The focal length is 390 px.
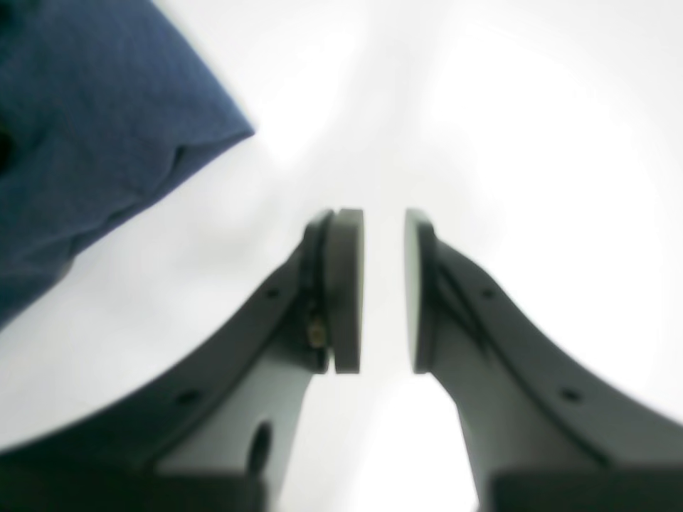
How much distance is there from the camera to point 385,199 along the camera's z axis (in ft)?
0.747

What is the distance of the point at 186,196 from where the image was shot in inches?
8.41

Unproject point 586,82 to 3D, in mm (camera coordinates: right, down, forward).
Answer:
(173, -122, 258)

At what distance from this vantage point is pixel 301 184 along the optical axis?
222mm

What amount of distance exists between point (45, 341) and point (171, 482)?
200 mm

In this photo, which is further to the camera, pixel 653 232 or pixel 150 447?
pixel 653 232

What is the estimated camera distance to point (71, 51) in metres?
0.203

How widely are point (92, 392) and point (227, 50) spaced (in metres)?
0.190

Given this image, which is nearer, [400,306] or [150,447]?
[150,447]

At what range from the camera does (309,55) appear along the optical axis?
23.1cm

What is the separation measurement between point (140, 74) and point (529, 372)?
224mm

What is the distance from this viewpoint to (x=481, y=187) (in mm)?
237

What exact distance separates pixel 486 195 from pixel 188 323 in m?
0.186

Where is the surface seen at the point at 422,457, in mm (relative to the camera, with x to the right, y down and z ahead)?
(46, 114, 217)

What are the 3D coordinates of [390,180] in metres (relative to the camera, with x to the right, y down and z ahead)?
(0.030, -0.044, 0.229)

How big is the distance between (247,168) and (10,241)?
0.111 meters

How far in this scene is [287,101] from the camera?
226 mm

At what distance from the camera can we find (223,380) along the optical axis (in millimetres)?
62

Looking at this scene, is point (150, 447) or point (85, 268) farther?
point (85, 268)

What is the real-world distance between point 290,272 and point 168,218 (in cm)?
14.2

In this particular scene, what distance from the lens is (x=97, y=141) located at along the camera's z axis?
8.01 inches
